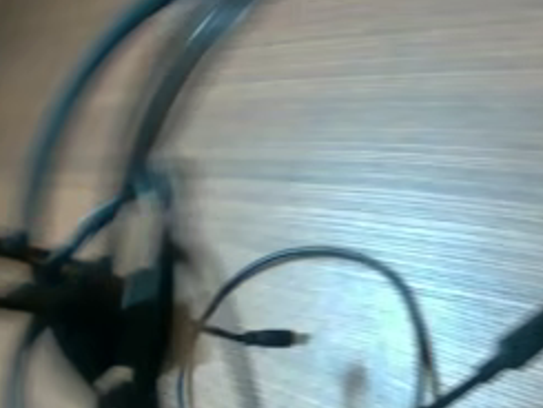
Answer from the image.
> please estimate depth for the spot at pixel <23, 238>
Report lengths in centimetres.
About 57.6 centimetres.
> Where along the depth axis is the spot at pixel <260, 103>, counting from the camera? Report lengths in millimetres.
Approximately 449 millimetres.
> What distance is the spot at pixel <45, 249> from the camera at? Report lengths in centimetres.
That's 54.5 centimetres.
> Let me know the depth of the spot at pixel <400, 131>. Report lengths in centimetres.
36.7 centimetres, roughly.
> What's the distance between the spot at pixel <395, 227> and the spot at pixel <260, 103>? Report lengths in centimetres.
The distance is about 14.5 centimetres.
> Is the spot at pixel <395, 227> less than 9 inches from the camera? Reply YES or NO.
NO.
